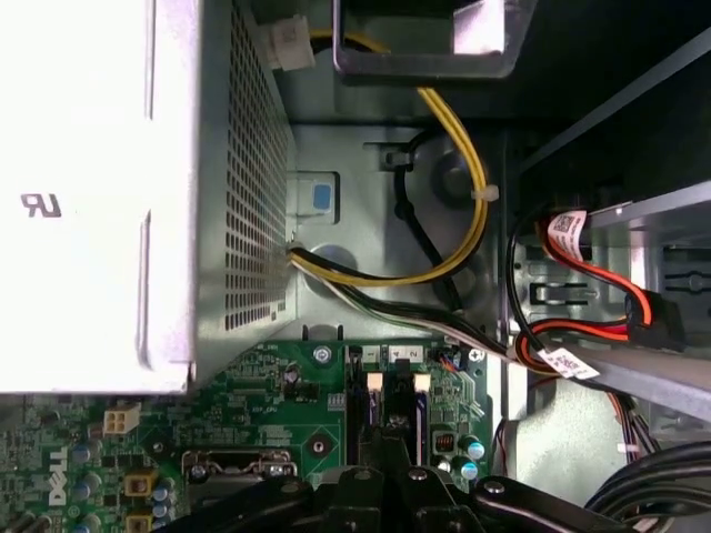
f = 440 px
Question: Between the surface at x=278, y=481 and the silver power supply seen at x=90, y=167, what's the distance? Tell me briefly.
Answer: About 8 cm.

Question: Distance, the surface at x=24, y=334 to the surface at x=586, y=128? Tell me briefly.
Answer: About 17 cm.

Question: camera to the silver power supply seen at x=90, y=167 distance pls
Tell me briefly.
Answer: I'd estimate 7 cm.

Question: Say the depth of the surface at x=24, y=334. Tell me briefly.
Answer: I'd say 7 cm.

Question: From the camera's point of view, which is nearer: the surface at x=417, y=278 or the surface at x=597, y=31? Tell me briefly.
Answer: The surface at x=597, y=31.

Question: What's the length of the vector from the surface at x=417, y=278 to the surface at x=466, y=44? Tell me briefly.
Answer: Approximately 11 cm.

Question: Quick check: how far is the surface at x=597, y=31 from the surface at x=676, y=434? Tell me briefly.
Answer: Estimated: 15 cm.

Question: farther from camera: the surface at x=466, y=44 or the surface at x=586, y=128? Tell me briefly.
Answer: I'd go with the surface at x=586, y=128.

